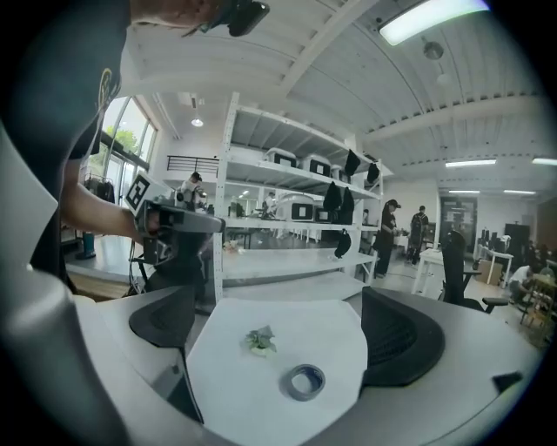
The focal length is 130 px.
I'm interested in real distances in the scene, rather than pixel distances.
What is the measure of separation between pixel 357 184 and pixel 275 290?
6.625 feet

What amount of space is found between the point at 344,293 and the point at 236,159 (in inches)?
72.46

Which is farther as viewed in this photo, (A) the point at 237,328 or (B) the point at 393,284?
(B) the point at 393,284

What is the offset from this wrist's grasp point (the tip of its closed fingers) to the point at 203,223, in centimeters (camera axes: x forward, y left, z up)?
(6.9, 10.0, 5.3)

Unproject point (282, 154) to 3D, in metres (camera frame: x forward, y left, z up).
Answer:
(1.073, -0.047, 0.605)

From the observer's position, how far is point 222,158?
29.43 inches

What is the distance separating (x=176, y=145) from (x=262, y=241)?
620.8 centimetres

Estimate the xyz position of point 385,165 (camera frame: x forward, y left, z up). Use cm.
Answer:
(263.1, -275.3, 149.4)

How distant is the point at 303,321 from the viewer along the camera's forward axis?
1.493 feet

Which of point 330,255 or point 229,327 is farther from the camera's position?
point 330,255

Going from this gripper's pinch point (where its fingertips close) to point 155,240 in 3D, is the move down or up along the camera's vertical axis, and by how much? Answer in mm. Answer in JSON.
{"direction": "up", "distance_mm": 26}

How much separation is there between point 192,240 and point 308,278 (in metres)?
1.95

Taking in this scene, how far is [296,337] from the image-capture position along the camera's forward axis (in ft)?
1.23

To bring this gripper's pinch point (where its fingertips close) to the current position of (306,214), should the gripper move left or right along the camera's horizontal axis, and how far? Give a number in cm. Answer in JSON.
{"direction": "right", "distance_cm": 27.6}

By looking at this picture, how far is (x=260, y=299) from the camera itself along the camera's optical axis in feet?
4.19

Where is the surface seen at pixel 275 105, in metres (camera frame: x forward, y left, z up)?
(1.446, 0.022, 1.615)

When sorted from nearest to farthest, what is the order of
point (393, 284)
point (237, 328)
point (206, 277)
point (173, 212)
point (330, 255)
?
point (173, 212) → point (237, 328) → point (206, 277) → point (330, 255) → point (393, 284)

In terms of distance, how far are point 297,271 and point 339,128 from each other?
7.372 feet

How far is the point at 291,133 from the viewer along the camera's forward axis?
105.3 centimetres

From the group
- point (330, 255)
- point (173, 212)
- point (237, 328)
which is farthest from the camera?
point (330, 255)

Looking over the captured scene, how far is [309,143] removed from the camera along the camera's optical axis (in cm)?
118.8

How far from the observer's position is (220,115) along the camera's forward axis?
3.97 meters

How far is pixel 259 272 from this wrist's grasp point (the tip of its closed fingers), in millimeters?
873

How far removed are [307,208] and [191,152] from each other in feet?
22.09

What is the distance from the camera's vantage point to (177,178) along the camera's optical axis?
197.68 inches

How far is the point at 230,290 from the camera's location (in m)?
1.36
